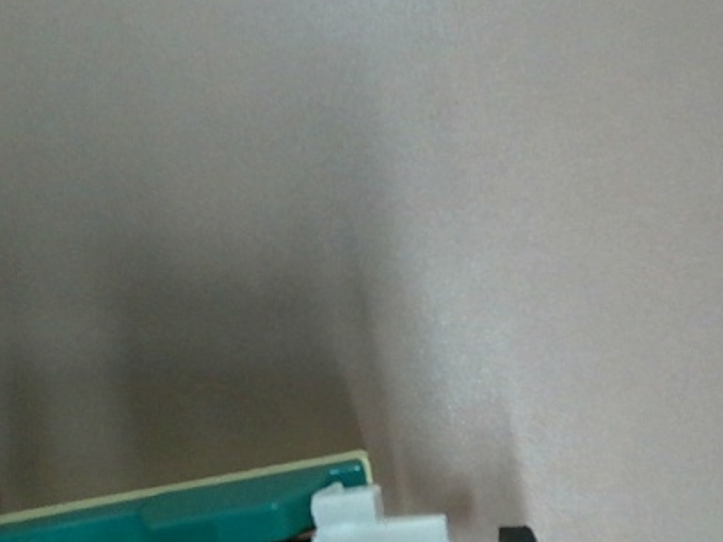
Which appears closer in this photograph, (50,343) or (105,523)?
(105,523)

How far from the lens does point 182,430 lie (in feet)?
0.608

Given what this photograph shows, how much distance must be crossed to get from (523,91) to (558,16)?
0.026 meters

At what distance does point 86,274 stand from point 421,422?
0.100m

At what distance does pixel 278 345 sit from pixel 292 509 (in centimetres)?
5.6

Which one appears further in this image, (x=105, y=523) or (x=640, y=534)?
(x=640, y=534)

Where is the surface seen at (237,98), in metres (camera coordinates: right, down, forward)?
(-0.035, -0.048, 0.198)

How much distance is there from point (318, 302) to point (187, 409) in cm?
4.6

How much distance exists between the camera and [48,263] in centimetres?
19.1

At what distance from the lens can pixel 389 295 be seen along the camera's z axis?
192 mm

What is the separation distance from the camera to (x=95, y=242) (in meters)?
0.192

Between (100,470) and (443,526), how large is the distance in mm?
97

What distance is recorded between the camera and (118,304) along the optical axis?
0.190m

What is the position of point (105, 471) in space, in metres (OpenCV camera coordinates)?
(-0.068, 0.054, 0.183)

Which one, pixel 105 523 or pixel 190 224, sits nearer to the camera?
pixel 105 523

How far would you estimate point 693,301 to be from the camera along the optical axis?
0.636 feet

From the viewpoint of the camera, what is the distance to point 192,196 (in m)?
0.194

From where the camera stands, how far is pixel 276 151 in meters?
0.197

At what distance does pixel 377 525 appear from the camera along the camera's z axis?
14.0 centimetres

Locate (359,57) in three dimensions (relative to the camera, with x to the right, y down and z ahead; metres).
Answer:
(0.000, -0.060, 0.201)

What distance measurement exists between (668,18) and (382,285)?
0.118m
